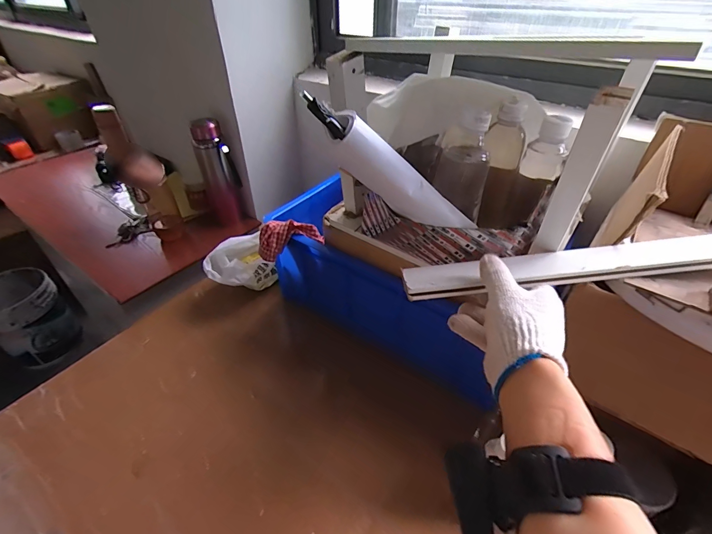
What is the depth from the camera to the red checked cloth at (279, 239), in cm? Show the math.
Edges: (258, 252), (318, 230)
Actual span parallel to the image plane ≈ 11.8 cm
Span in pixels = √((318 - 258)² + (252 - 230)²) = 64 px
Focal length ≈ 350 px
Depth = focal length · actual span / span in pixels = 350 · 11.8 / 64 = 64.5 cm
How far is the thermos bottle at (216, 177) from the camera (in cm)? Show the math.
Edges: (202, 118), (235, 224)
Actual span parallel to the image plane ≈ 28.1 cm
Span in pixels = √((235 - 202)² + (224 - 118)²) = 111 px
Depth = focal length · actual span / span in pixels = 350 · 28.1 / 111 = 88.6 cm
